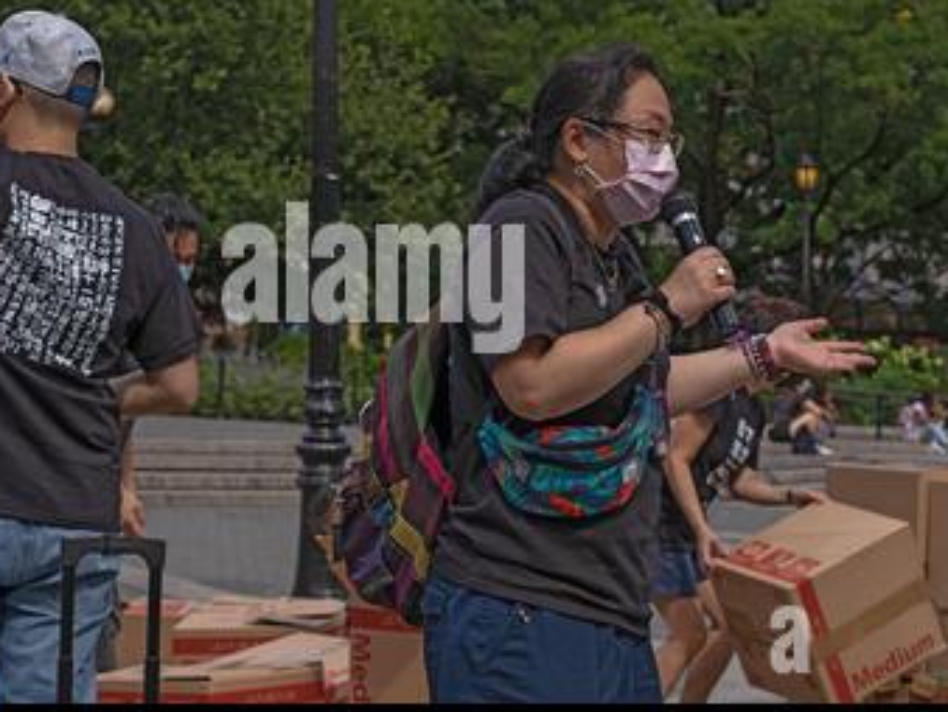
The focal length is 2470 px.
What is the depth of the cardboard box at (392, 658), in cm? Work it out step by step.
Opposite edges: (381, 608), (381, 703)
True size: about 28.2 cm
Size in pixels = 703 - 608 = 95 px
Distance = focal length * true size / size in pixels = 2470 * 28.2 / 95 = 733.2 cm
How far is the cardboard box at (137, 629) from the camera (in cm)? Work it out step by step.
Opposite edges: (120, 609), (189, 609)
True size: about 23.9 cm
Size in pixels = 189 - 120 = 69 px
Distance = focal length * true size / size in pixels = 2470 * 23.9 / 69 = 855.6 cm
